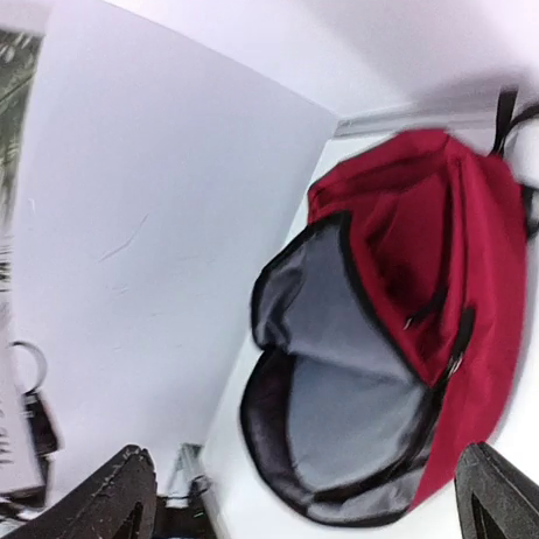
Operator: Fingertips to the student bag seen at (411, 335): how far? [m] Leave out the unit.
Robot: 0.226
